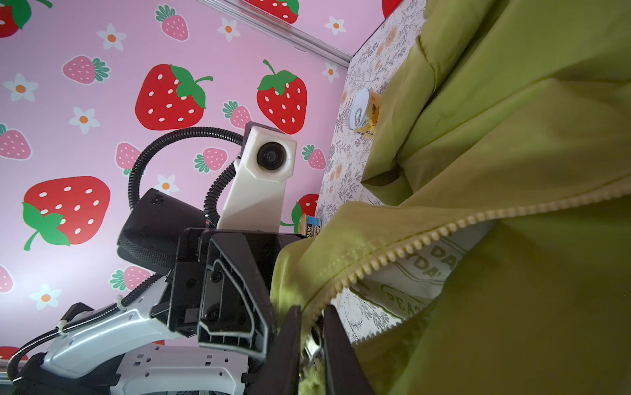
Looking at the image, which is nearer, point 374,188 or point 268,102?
point 374,188

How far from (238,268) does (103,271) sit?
0.738 metres

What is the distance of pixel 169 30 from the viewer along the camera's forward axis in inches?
24.51

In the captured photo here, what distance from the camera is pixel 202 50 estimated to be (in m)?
0.648

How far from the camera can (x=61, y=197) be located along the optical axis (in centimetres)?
57.2

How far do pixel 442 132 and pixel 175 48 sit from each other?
29.00 inches

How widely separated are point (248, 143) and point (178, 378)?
39.4cm

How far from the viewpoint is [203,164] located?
664mm

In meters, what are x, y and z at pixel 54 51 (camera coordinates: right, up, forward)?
(-0.644, 0.333, 0.554)

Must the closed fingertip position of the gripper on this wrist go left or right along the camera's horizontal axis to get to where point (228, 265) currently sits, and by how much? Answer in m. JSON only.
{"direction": "left", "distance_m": 0.047}

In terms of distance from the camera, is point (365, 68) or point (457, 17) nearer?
point (457, 17)

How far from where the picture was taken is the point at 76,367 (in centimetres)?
27.2

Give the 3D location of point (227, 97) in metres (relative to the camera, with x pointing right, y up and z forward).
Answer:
(-0.257, 0.273, 0.674)

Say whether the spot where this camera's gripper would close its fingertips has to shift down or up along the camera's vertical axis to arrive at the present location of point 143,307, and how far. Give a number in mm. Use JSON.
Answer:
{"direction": "down", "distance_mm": 68}

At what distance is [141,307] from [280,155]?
0.766 feet

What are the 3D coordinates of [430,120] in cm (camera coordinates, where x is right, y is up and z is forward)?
(11.8, 6.7, 22.0)

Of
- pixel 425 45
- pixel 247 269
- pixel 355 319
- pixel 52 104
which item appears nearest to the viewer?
pixel 247 269

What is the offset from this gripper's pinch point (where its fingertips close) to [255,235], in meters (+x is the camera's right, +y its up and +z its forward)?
(-0.040, 0.021, 0.069)

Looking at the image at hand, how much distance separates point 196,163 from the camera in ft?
2.160

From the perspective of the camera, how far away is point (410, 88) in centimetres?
21.9

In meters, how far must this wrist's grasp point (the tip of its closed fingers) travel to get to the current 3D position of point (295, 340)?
0.023

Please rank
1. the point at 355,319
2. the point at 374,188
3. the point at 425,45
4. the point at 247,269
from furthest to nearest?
the point at 355,319 > the point at 374,188 > the point at 425,45 > the point at 247,269

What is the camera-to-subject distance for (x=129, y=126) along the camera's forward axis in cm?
60.7

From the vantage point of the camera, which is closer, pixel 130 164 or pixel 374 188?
pixel 374 188

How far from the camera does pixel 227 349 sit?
0.378 feet

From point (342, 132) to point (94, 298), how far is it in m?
0.808

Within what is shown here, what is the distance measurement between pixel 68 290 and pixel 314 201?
71.2cm
